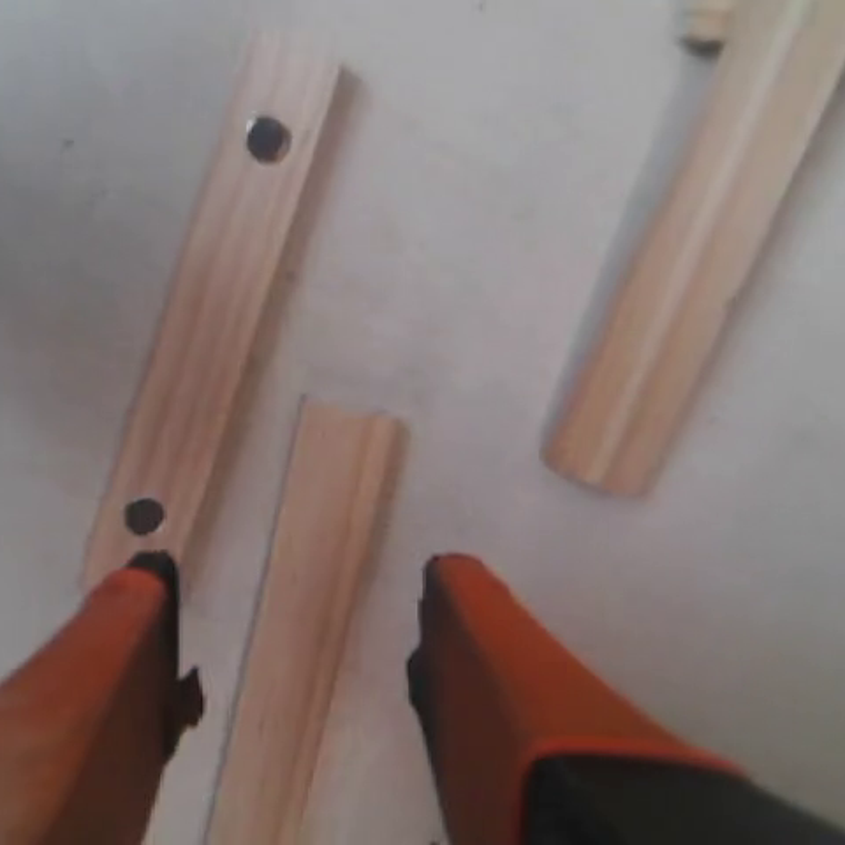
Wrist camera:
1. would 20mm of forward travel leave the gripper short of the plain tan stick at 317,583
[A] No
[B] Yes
B
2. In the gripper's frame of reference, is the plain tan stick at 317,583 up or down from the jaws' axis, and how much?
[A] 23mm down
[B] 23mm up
A
